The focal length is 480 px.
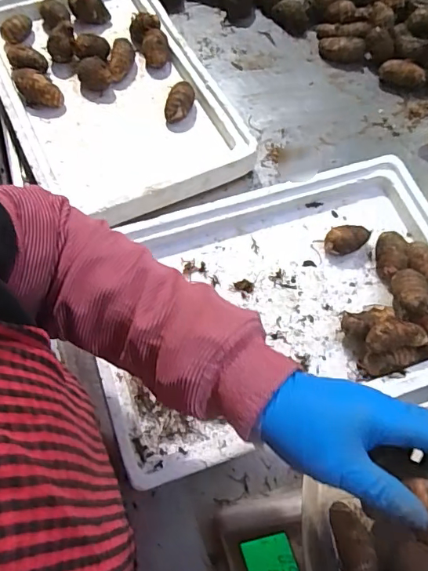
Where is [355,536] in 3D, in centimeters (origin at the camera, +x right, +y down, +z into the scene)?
(10.8, 19.2, 38.0)

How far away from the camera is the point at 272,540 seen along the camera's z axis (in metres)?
0.467

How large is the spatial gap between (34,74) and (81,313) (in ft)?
1.651

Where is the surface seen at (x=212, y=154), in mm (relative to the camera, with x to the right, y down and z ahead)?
(-2, -185, 668)

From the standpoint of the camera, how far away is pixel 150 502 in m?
0.525

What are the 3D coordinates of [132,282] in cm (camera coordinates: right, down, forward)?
(-6.0, -0.2, 34.4)

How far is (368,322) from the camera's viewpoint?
0.564 m

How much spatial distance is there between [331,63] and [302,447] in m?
0.721

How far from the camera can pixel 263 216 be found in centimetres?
64.9

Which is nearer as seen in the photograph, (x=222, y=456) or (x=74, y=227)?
(x=74, y=227)

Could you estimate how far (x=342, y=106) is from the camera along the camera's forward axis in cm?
77.2

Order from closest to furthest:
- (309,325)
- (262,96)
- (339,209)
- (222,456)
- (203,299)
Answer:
(203,299), (222,456), (309,325), (339,209), (262,96)

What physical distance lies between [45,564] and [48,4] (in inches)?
32.86

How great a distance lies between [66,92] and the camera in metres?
0.724

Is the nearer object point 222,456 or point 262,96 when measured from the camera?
point 222,456

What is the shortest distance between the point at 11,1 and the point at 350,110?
597 mm

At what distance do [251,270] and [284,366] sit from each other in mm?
307

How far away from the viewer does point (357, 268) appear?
2.077 feet

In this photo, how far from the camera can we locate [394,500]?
0.284 meters

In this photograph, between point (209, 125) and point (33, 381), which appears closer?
point (33, 381)

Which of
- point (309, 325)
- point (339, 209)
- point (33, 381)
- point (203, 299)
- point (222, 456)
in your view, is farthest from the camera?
point (339, 209)

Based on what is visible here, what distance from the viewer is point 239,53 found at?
2.663 ft

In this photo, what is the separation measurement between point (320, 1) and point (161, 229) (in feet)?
1.789
